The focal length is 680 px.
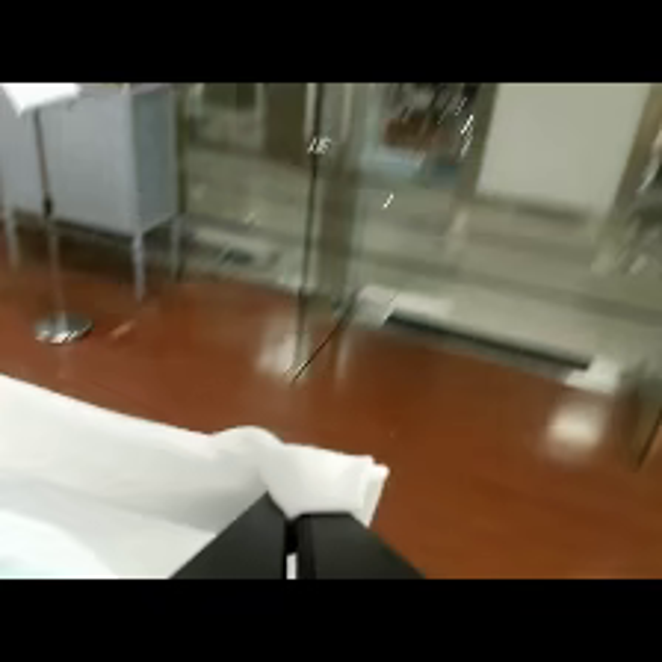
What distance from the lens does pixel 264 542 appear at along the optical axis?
0.491 feet

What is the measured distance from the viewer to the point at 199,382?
6.766 feet

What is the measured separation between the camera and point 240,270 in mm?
2601

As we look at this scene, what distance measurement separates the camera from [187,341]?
2.252 metres

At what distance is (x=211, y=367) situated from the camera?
83.91 inches

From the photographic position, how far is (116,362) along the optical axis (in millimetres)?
2127

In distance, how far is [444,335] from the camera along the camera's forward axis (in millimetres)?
2398

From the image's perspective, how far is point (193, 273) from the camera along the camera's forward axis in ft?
8.713

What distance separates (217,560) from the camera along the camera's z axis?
0.138 metres
